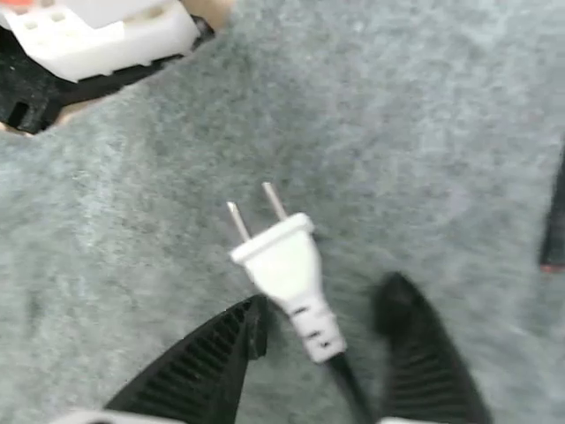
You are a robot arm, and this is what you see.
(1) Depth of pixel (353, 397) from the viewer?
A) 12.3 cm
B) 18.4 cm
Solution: A) 12.3 cm
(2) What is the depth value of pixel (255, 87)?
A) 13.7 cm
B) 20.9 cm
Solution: A) 13.7 cm
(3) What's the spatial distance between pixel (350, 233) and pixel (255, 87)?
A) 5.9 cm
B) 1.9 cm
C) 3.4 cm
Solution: A) 5.9 cm
